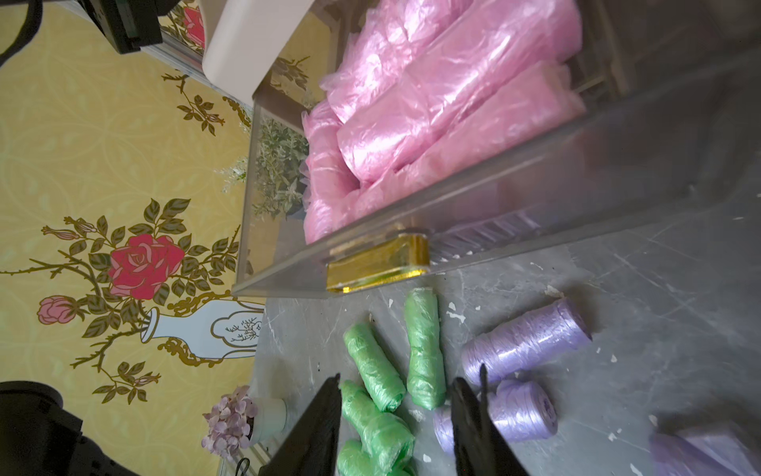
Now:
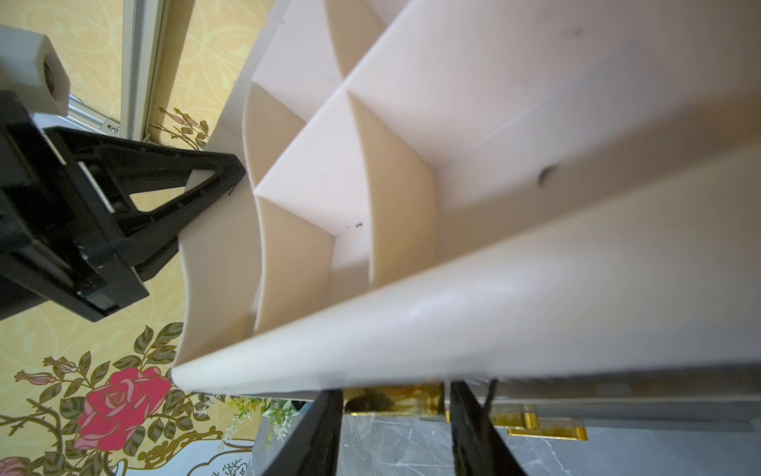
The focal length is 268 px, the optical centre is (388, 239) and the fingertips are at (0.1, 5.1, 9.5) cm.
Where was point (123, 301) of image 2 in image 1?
[144, 30]
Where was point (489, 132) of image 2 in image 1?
out of view
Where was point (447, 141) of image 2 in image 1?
out of view
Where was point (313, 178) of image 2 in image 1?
out of view
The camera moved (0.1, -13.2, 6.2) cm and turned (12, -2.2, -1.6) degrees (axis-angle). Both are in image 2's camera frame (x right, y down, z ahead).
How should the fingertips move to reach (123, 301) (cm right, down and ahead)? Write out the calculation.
Match in image 1: (144, 30)
Lens distortion: small, but non-square pixels can throw off triangulation
Depth ≈ 15.5 cm
Right of the camera ≈ -15.4 cm
Down from the camera ≈ 3.4 cm
Offset = (right, down, depth) − fingertips = (-15.4, 3.4, 15.5) − (0.1, 5.1, 9.5) = (-15.5, -1.7, 6.0) cm
Would the fingertips close on that exact spot? no
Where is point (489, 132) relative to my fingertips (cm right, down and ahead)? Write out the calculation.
Match in image 1: out of view, so can't triangulate
Depth ≈ 7.6 cm
Right of the camera ≈ 2.8 cm
Down from the camera ≈ -2.8 cm
Offset = (right, down, depth) − fingertips = (2.8, -2.8, 7.6) − (0.1, 5.1, 9.5) = (2.7, -7.9, -1.9) cm
Would the fingertips close on that exact spot? no
